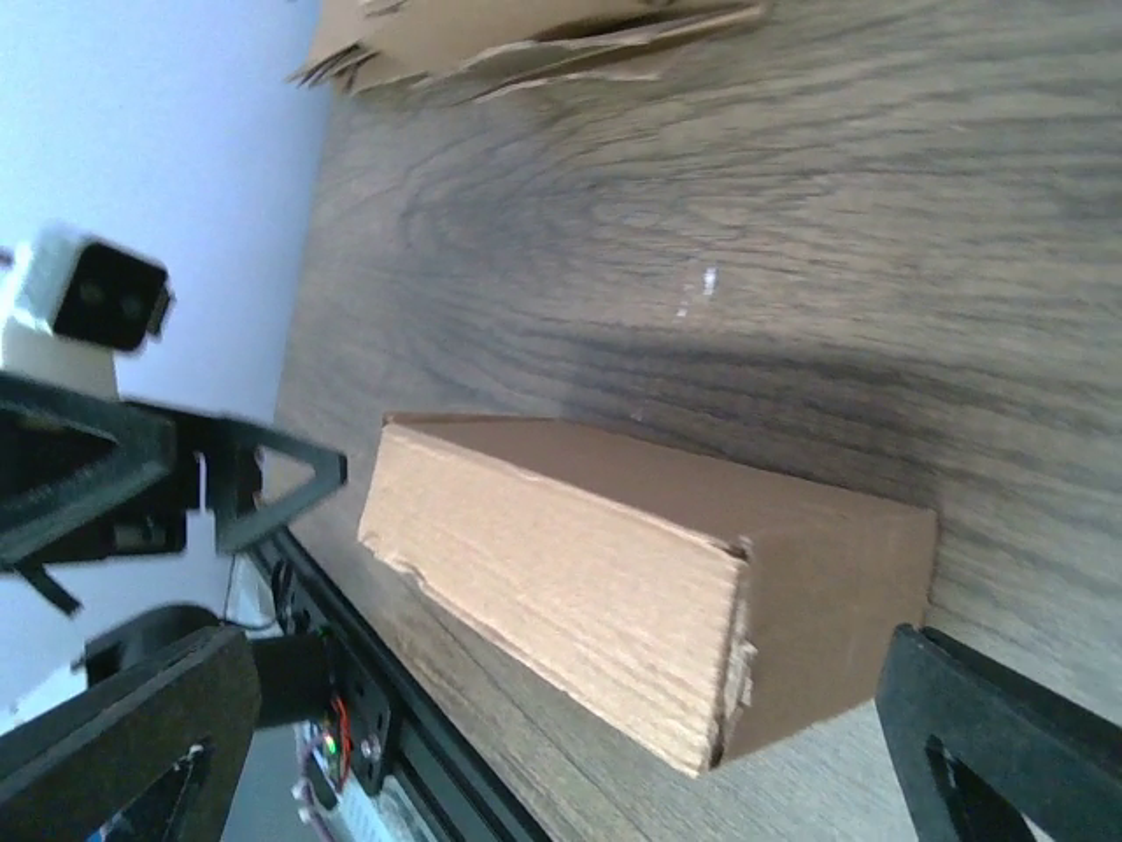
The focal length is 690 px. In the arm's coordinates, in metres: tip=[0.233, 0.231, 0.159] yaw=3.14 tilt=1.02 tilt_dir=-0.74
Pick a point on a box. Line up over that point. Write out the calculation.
Box: at (714, 604)
Going straight down, the gripper lands at: (979, 605)
Gap right in the picture ≈ -0.019 m
Gap up in the picture ≈ 0.004 m
Picture right, in the arm's axes = (cos(yaw), sin(yaw)) = (cos(3.14), sin(3.14)) = (-1.000, 0.002)
Picture up, in the arm's axes = (-sin(yaw), cos(yaw)) = (-0.002, -1.000)
Move = gap right · picture right + gap up · picture up = -0.019 · (-1.000, 0.002) + 0.004 · (-0.002, -1.000) = (0.019, -0.004) m
New position = tip + move = (0.233, 0.231) + (0.019, -0.004) = (0.252, 0.227) m
Length of the move = √(0.019² + (-0.004)²) = 0.019 m
Lined up before moving (within 0.02 m)? 0.019 < 0.02, so yes
